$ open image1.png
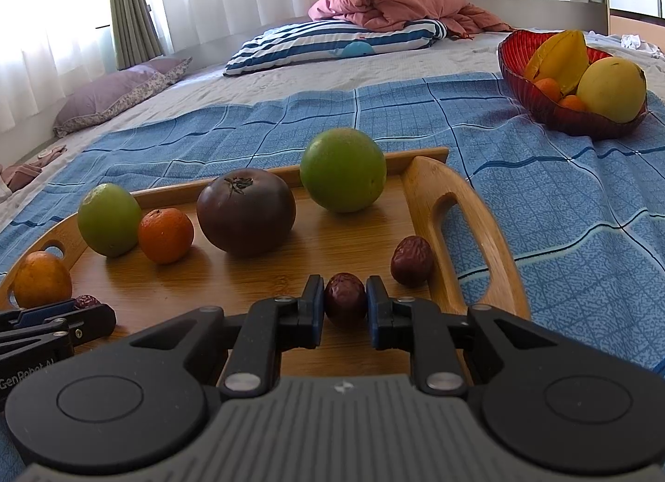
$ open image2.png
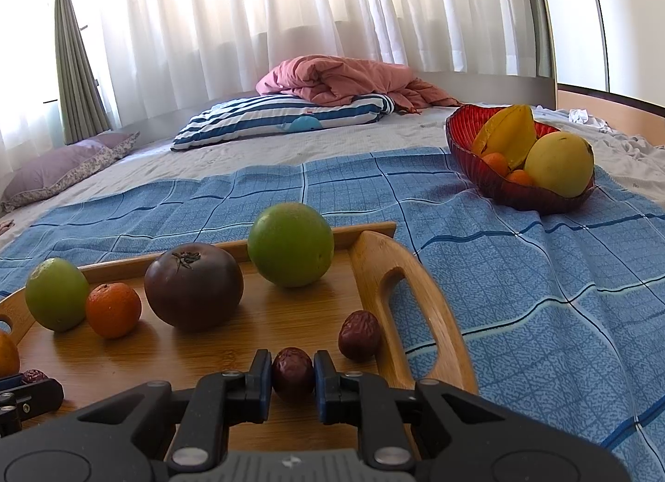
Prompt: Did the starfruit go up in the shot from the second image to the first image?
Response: yes

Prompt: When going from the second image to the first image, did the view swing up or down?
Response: down

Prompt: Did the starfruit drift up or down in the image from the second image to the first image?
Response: up

